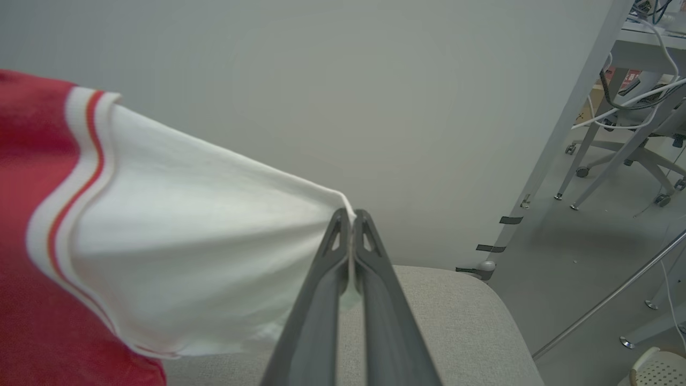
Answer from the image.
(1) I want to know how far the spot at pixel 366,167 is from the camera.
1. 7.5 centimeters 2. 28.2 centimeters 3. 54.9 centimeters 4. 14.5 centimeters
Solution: 3
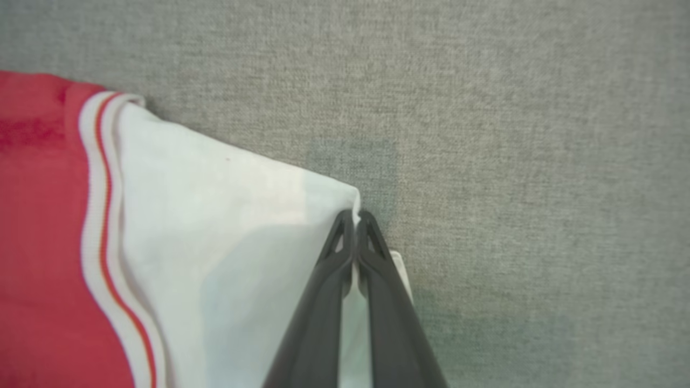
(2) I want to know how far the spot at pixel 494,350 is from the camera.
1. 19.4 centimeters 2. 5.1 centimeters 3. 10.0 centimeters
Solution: 3
